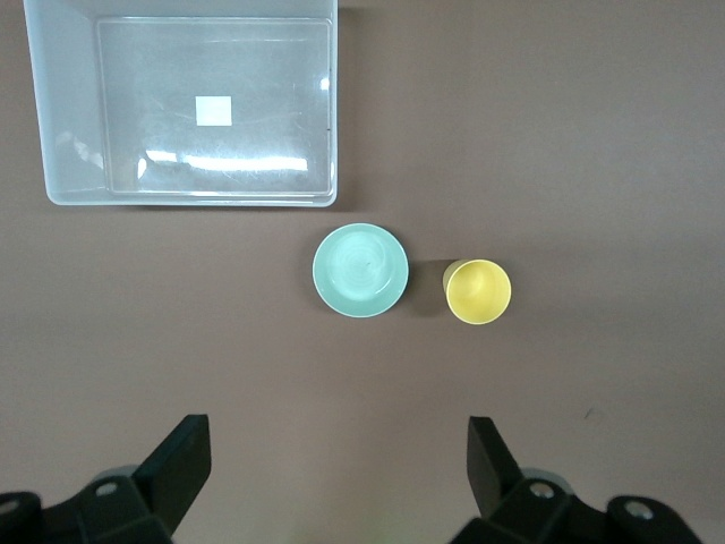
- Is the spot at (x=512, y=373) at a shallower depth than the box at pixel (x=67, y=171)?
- No
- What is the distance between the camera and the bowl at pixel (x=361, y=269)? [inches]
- 23.4 in
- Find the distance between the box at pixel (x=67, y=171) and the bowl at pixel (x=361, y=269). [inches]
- 14.5 in
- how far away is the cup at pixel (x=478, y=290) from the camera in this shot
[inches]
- 22.9 in
